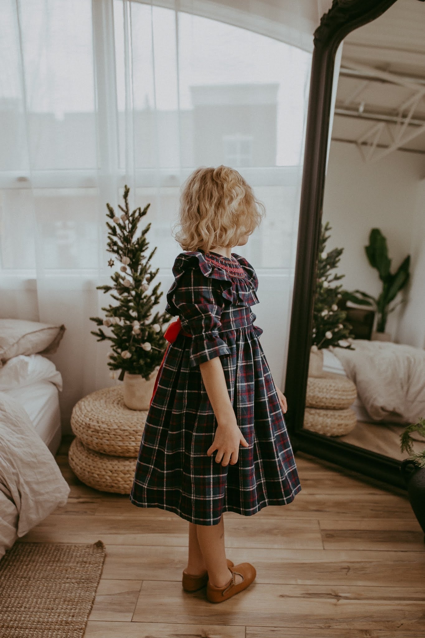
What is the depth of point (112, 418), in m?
1.76
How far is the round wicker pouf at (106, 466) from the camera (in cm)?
178.6
